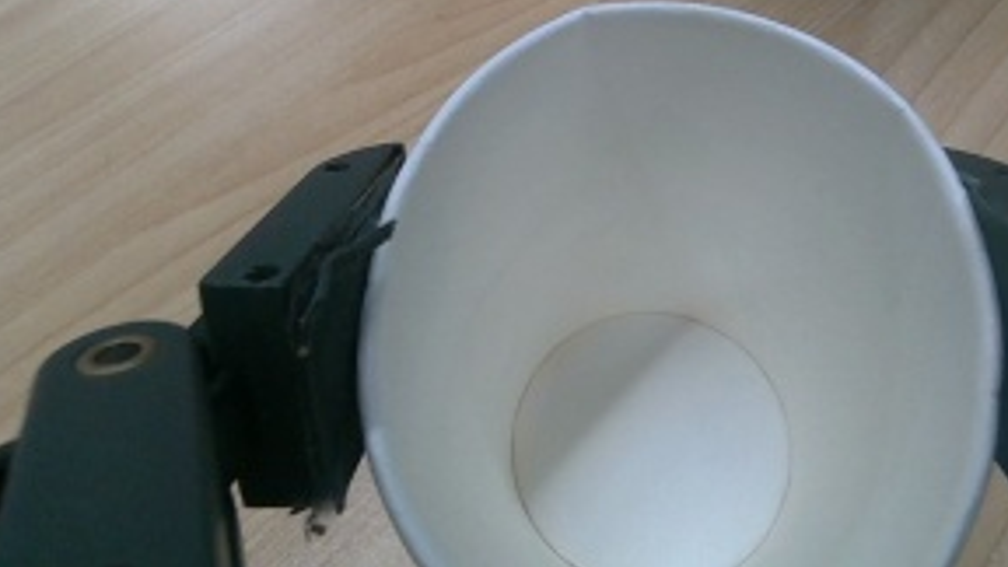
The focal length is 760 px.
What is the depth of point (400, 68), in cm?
20.4
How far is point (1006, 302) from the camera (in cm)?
8.4
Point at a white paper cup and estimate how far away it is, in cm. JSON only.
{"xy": [680, 341], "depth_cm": 14.0}
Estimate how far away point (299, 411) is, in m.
0.073
